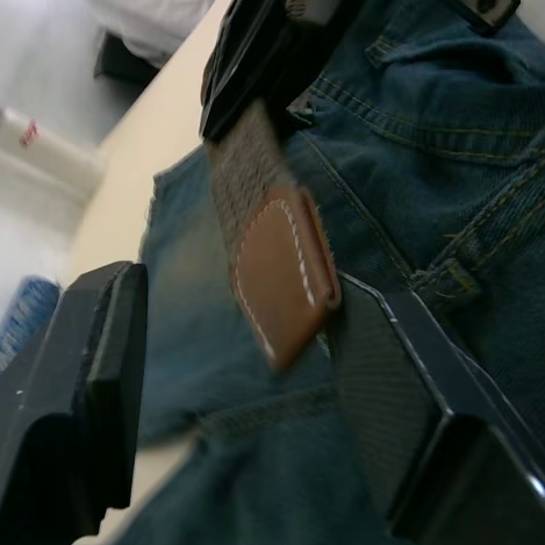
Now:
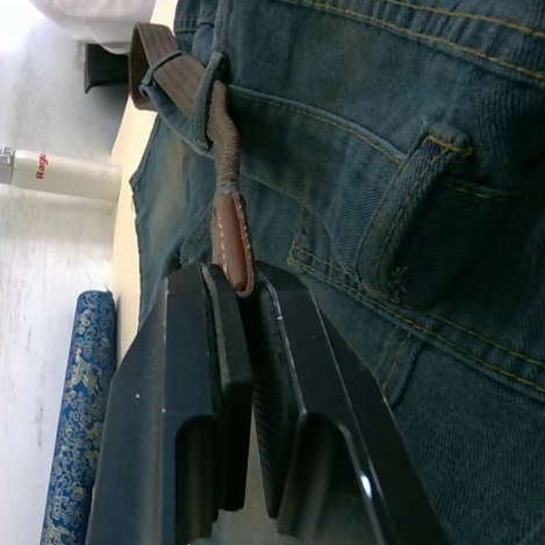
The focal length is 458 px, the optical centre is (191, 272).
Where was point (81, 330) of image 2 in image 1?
[17, 315]
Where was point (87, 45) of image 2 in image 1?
[107, 34]
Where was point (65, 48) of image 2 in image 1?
[85, 27]
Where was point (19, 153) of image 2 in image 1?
[9, 112]
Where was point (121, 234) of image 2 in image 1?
[89, 232]
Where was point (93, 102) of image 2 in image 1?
[97, 90]
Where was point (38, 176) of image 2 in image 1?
[22, 142]
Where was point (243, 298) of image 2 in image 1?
on the gripper
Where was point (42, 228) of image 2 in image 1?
[6, 196]
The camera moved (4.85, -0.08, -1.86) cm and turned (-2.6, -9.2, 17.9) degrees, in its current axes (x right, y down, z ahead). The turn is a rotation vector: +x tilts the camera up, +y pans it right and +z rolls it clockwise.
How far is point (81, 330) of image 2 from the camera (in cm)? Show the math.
Same point in image 1: (17, 315)
Lens distortion: small
Without the rotation = (17, 315) rotated by (2.6, 9.2, -17.9) degrees = (114, 331)
Shift in x = 114 - 81 = 33 px
Pixels from centre = 114 - 191 = -77 px
Depth = (focal length * move right - pixels from centre * move ahead) / shift = (458 * 4.85 - (-77) * (-1.86)) / 33 = (2221.3 - 143.22) / 33 = 2078.08 / 33 = 63.0 cm
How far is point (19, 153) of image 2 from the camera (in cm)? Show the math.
Same point in image 1: (9, 112)
Lens distortion: small
Without the rotation = (9, 112) rotated by (2.6, 9.2, -17.9) degrees = (46, 149)
Shift in x = 46 - 19 = 27 px
Pixels from centre = 46 - 191 = -145 px
Depth = (focal length * move right - pixels from centre * move ahead) / shift = (458 * 4.85 - (-145) * (-1.86)) / 27 = (2221.3 - 269.7) / 27 = 1951.6 / 27 = 72.3 cm
